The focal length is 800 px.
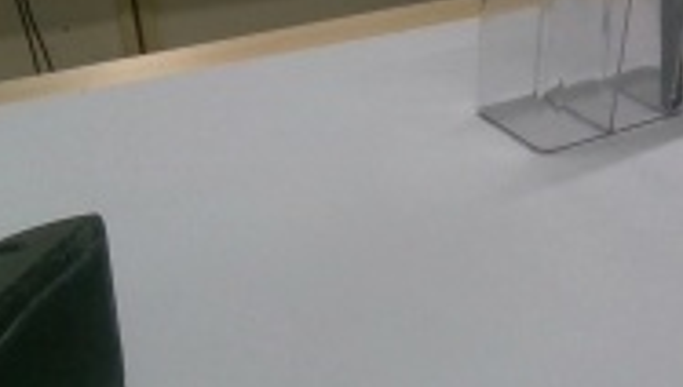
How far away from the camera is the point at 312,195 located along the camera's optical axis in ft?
1.129

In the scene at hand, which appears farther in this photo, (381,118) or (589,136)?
(381,118)

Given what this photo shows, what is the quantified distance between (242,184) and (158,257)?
5.9 cm

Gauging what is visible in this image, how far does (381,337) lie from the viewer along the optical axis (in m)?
0.264

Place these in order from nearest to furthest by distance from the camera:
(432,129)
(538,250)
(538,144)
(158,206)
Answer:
(538,250)
(158,206)
(538,144)
(432,129)

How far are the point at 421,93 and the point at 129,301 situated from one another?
0.682 ft

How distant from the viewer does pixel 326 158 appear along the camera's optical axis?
371mm

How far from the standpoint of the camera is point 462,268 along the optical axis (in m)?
0.295

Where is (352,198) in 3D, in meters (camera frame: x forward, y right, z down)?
(0.341, 0.005, 0.002)

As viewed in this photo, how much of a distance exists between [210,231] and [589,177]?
0.168m

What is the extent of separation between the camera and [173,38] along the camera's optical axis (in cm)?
160.4

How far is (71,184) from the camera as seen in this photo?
0.360 m

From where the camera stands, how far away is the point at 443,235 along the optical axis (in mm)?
315

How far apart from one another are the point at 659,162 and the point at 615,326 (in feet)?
0.410

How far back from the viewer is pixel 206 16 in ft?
5.292

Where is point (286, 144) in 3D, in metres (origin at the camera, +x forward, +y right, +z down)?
(0.384, -0.025, -0.024)

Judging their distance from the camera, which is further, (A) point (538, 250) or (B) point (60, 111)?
(B) point (60, 111)
